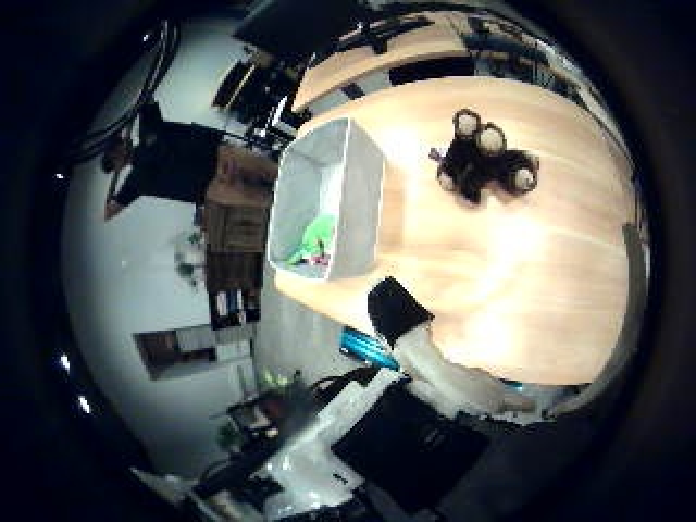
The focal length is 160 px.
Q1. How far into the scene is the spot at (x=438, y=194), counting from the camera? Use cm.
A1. 31.4 centimeters

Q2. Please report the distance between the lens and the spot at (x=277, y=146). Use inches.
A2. 84.7 inches

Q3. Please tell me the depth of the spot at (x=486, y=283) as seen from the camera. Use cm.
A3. 25.6 centimeters

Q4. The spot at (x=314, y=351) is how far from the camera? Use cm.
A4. 170.0 centimeters

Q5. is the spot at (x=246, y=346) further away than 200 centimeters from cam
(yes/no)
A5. Yes

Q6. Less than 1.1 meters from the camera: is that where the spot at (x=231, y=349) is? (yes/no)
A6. No

